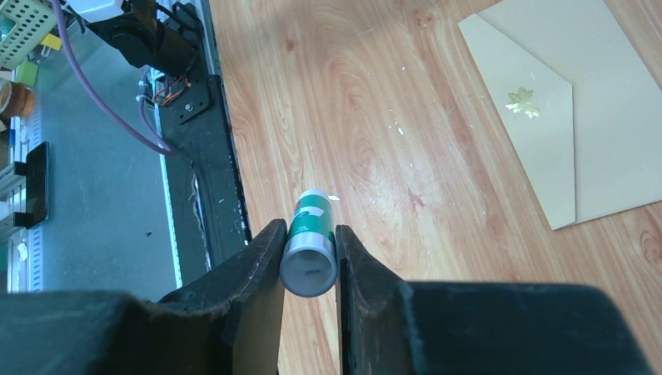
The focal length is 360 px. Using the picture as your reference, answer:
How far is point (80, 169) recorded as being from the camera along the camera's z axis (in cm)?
63.5

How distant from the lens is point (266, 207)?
17.15 inches

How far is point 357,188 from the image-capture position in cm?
38.5

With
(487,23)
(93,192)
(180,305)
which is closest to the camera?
(180,305)

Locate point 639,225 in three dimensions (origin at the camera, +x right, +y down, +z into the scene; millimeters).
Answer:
(236, 29, 274)

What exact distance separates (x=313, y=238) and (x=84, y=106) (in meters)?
0.736

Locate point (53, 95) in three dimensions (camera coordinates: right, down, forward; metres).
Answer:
(-0.580, -0.192, 0.730)

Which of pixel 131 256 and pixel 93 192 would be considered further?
pixel 93 192

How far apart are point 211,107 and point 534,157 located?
40.8cm

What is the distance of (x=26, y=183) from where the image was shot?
70.0 cm

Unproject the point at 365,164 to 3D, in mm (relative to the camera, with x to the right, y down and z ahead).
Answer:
(37, -25, 386)

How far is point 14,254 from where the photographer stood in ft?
2.270

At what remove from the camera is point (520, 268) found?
304mm

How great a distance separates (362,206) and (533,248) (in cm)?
16.1

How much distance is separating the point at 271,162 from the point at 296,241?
1.096ft

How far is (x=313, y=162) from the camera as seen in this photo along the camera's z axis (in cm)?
41.7

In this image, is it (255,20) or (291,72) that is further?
(255,20)

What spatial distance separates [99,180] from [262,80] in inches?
14.02

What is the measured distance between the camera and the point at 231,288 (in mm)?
81

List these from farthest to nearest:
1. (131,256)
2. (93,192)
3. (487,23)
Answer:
1. (93,192)
2. (131,256)
3. (487,23)

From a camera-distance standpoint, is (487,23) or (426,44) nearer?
(487,23)

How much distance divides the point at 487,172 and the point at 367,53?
19.0 cm

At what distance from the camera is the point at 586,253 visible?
286 millimetres
